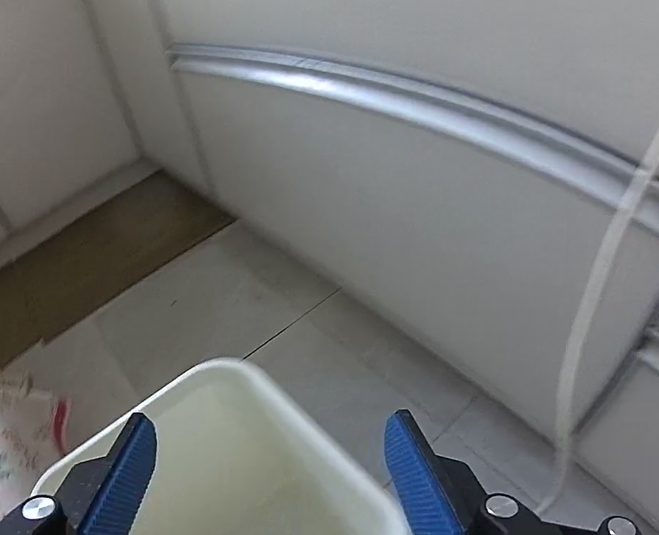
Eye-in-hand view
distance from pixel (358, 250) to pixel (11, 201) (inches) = 33.6
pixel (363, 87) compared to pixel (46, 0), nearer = pixel (363, 87)
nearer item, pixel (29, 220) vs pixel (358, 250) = pixel (358, 250)
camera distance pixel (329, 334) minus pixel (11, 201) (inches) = -6.6
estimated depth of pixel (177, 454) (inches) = 13.1
